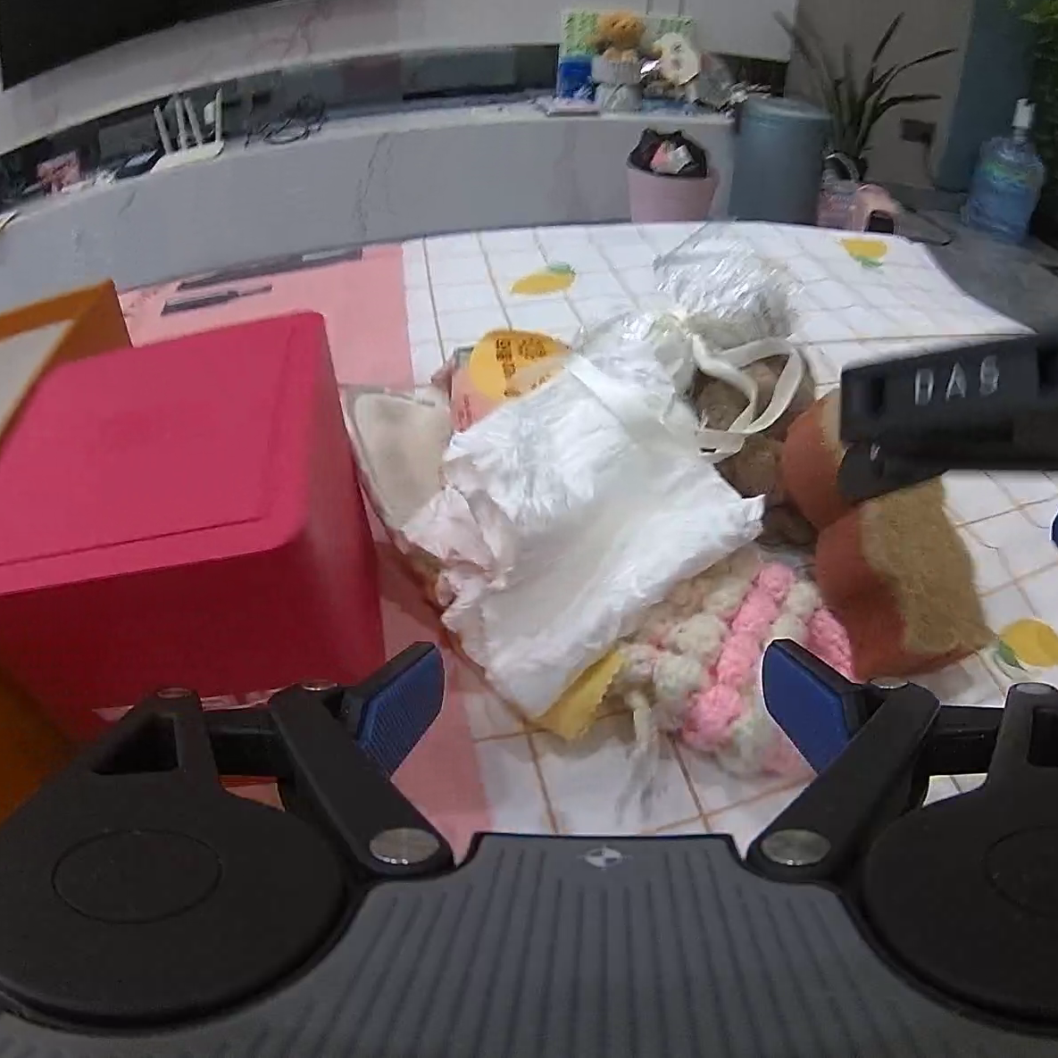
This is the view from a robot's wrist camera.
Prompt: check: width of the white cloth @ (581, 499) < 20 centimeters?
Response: Yes

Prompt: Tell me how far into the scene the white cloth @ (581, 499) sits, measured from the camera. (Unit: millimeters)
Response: It's roughly 225 millimeters from the lens.

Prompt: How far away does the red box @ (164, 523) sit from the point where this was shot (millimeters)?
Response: Somewhere near 135 millimeters.

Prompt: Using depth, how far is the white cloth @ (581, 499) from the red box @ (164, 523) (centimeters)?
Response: It comes to 13.3 centimeters.

